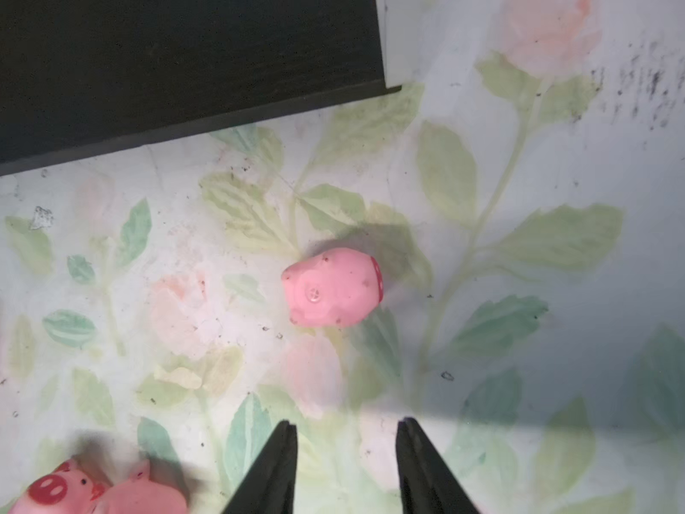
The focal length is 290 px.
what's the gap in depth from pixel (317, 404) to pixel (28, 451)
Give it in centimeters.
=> It's 2.2 centimeters deeper.
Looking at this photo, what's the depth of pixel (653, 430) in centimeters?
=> The depth is 12.4 centimeters.
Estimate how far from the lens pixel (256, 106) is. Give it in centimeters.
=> 14.3 centimeters.
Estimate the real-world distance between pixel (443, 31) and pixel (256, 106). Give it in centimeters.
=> Estimated: 9.5 centimeters.
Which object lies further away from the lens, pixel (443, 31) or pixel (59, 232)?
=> I'd go with pixel (59, 232).
